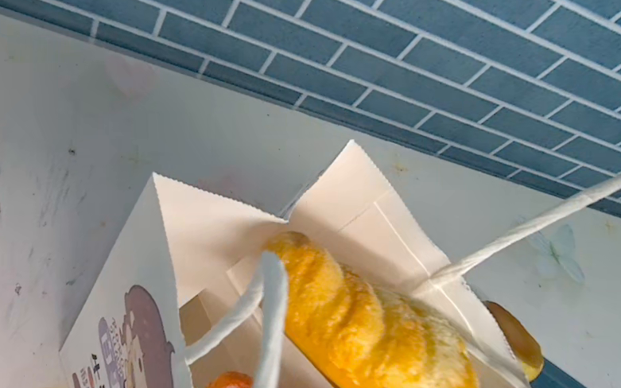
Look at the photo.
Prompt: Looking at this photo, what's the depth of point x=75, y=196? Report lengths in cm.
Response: Approx. 46.1 cm.

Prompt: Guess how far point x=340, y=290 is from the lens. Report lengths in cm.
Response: Approx. 20.4 cm.

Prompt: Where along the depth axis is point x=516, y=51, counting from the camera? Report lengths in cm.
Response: Approx. 63.7 cm.

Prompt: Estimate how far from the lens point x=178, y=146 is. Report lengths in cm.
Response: Approx. 54.0 cm.

